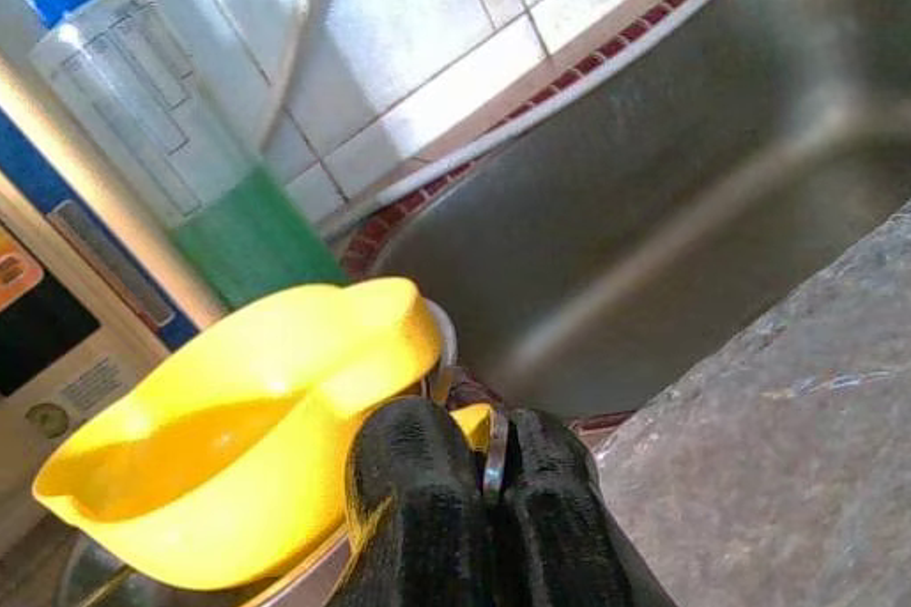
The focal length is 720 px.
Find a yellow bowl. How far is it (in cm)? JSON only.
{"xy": [184, 521], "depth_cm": 18.6}
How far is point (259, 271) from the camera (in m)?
0.357
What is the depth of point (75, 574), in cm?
25.8
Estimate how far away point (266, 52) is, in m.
0.487
